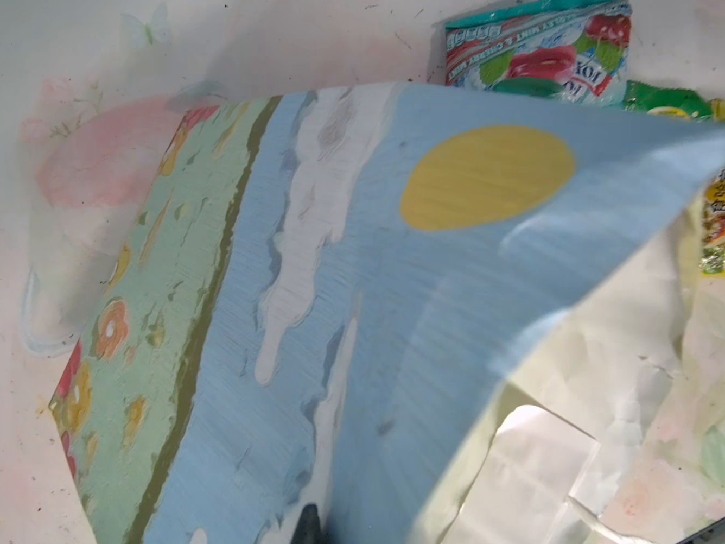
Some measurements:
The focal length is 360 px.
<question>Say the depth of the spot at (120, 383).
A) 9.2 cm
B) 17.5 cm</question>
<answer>B</answer>
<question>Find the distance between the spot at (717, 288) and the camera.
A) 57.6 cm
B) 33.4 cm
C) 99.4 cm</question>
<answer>B</answer>
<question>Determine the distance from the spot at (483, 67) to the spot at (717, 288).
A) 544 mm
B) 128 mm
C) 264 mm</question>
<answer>C</answer>
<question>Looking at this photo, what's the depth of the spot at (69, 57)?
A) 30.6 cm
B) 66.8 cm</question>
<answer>A</answer>
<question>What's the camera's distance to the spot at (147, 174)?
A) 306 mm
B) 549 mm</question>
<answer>A</answer>
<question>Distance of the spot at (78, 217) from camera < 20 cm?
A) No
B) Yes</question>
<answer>A</answer>
